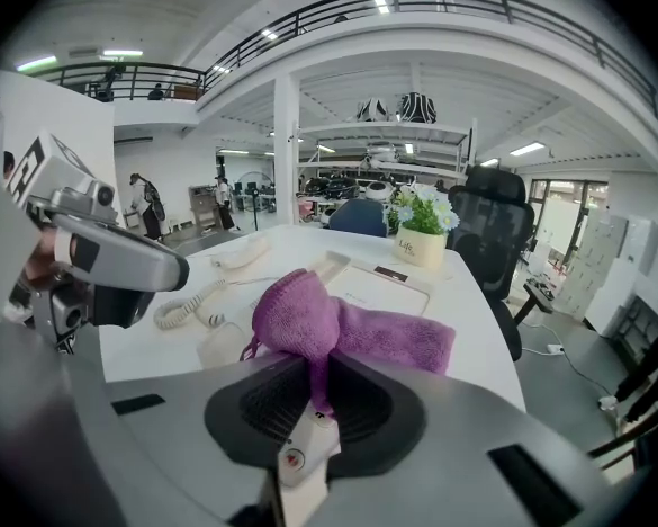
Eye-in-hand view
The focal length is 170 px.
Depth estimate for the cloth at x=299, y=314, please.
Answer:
0.10 metres
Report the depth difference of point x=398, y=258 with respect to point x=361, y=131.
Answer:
-1.24 metres
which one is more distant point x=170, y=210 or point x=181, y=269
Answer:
point x=170, y=210
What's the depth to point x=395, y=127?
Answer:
1.39 metres
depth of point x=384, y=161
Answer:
1.56 metres
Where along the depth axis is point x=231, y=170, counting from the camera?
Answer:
4.26 metres
